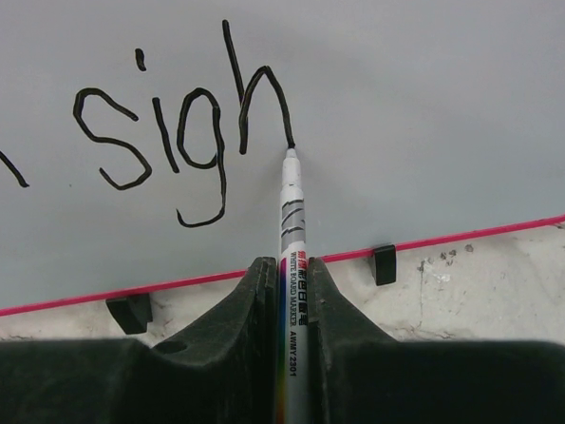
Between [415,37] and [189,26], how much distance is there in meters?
0.09

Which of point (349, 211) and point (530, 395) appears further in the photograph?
point (349, 211)

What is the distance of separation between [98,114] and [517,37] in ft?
0.59

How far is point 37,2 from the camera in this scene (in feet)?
0.48

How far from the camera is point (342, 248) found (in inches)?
9.65

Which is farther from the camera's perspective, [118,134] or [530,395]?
[118,134]

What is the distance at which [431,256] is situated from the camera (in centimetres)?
27.4

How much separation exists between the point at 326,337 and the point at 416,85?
5.47 inches

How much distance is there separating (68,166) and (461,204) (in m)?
0.20

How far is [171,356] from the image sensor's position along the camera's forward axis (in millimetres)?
66

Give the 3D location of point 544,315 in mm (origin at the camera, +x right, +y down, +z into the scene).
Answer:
(175, 69, 263)

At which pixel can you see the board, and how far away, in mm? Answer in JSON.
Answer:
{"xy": [435, 89], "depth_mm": 180}

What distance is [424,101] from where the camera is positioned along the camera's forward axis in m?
0.18

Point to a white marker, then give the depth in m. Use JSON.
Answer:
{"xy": [292, 259], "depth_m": 0.139}

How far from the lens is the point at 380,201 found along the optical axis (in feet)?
0.73

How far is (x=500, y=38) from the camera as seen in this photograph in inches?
6.56

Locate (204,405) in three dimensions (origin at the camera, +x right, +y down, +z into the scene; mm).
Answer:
(-10, 24, 51)

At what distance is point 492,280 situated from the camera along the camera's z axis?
0.882ft

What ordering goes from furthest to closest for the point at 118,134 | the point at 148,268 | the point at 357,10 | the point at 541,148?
the point at 148,268
the point at 541,148
the point at 118,134
the point at 357,10
